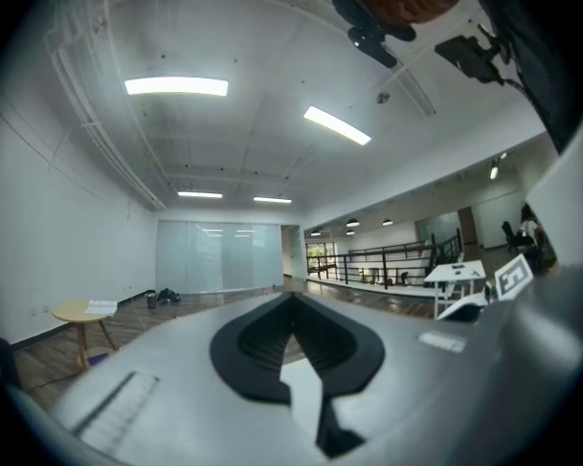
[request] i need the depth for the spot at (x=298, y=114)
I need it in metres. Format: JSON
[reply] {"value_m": 2.13}
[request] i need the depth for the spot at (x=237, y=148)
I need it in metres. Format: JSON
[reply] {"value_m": 2.88}
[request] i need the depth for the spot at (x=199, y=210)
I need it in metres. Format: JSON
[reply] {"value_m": 4.03}
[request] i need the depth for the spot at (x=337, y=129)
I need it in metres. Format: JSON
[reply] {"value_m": 1.60}
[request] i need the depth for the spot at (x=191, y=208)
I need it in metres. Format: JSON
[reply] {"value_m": 3.93}
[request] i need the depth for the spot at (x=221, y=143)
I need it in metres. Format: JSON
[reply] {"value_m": 2.60}
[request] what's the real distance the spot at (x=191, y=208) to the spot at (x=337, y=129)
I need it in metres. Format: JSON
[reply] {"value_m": 4.41}
